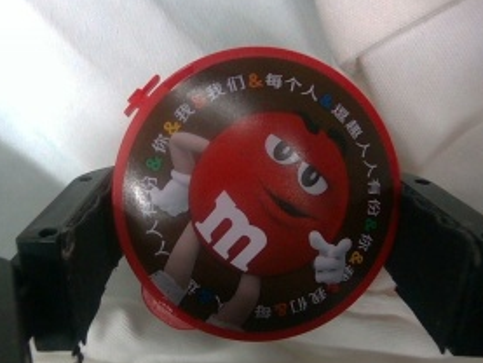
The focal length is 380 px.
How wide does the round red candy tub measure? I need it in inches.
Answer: 2.5
